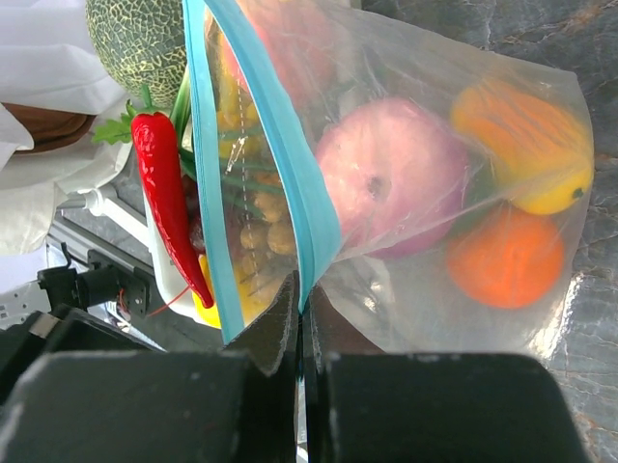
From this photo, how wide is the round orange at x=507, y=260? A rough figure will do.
about 9 cm
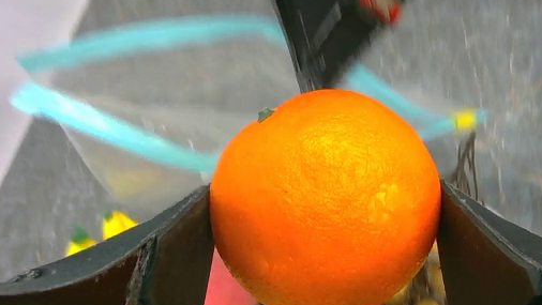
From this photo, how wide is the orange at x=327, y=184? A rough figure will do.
about 7 cm
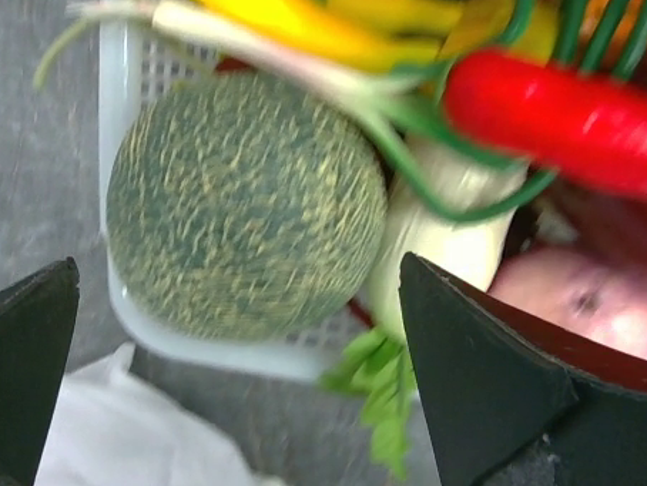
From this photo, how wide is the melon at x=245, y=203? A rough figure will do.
about 11 cm
